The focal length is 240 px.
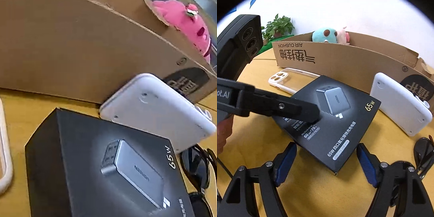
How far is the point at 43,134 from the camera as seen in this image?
117 millimetres

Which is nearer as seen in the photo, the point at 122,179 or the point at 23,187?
the point at 122,179

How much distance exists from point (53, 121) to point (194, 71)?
0.534ft

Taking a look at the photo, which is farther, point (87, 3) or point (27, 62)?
point (27, 62)

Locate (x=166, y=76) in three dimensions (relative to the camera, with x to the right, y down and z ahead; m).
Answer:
(0.053, -0.031, 0.222)

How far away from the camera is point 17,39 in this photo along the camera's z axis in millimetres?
146

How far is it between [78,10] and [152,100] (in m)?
0.093

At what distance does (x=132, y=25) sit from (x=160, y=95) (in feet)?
0.195

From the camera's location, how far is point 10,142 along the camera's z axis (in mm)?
143

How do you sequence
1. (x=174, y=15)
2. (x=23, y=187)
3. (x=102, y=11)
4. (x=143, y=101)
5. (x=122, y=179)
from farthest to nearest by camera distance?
(x=174, y=15), (x=143, y=101), (x=102, y=11), (x=23, y=187), (x=122, y=179)

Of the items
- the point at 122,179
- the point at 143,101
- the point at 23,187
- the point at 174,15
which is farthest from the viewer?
the point at 174,15

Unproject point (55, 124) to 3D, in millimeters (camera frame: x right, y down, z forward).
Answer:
(-24, 7, 110)

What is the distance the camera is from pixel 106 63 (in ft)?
0.623

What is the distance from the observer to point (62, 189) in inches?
3.72

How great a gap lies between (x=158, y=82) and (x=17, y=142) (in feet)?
0.368

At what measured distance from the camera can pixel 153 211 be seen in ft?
0.358

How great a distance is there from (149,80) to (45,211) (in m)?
0.122

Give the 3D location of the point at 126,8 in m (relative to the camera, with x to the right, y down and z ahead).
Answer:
(0.033, -0.174, 0.395)

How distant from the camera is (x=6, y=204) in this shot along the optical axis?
0.116 meters

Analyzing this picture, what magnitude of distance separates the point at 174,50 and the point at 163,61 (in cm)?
1.4

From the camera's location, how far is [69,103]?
8.01 inches

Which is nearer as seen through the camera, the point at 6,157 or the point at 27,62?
the point at 6,157

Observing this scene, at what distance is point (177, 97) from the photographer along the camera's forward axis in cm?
19.6
